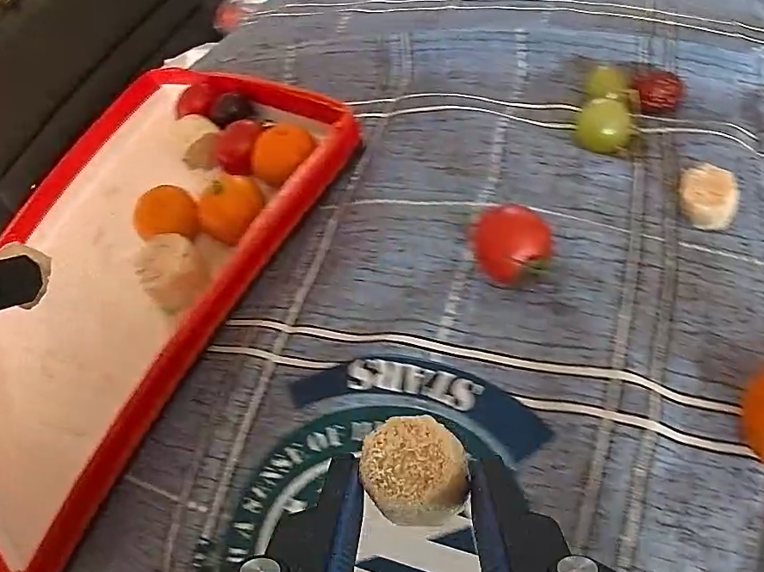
If the image were cropped to keep only x >= width / 2, would the green fruits be cut out?
No.
Dragging the green fruits to the right in the image: away from the centre or toward the centre?
Away from the centre.
